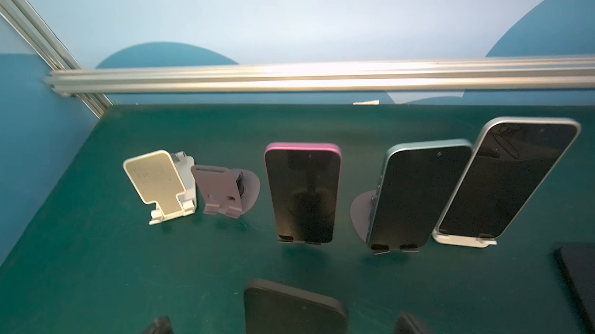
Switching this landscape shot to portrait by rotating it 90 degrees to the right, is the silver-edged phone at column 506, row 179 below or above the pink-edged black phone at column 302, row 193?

Below

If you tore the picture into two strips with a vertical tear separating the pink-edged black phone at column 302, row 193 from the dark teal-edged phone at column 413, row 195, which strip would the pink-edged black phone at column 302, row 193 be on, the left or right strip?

Left

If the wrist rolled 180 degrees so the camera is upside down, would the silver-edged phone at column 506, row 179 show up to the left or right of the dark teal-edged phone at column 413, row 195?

Left

